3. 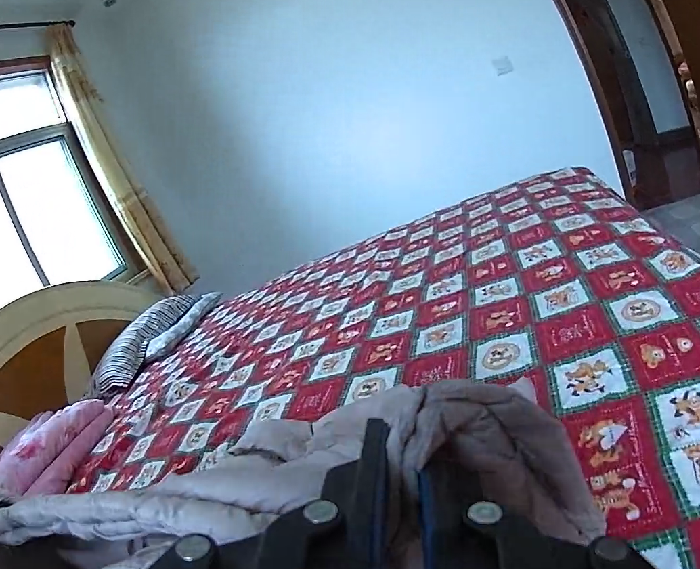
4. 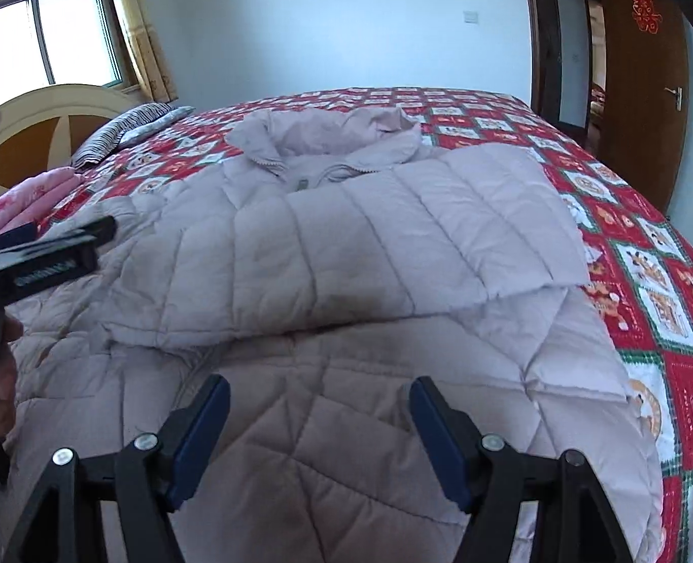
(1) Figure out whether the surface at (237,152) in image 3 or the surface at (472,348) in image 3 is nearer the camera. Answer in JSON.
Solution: {"estimate": "surface at (472,348) in image 3"}
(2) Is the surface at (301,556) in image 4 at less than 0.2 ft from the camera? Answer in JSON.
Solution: {"estimate": false}
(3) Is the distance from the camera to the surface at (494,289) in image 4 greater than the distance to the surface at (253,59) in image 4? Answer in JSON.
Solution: {"estimate": false}
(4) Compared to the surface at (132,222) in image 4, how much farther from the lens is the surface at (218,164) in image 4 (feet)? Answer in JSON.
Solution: {"estimate_ft": 0.4}
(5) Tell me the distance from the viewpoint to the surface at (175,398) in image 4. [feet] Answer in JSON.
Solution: {"estimate_ft": 0.4}
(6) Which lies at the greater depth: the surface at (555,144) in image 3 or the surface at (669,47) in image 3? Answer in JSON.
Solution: {"estimate": "surface at (669,47) in image 3"}
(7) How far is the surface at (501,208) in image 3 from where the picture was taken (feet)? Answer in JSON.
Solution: {"estimate_ft": 3.6}
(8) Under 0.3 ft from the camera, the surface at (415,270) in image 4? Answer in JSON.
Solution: {"estimate": false}
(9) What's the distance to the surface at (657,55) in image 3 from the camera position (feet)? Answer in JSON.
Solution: {"estimate_ft": 9.0}
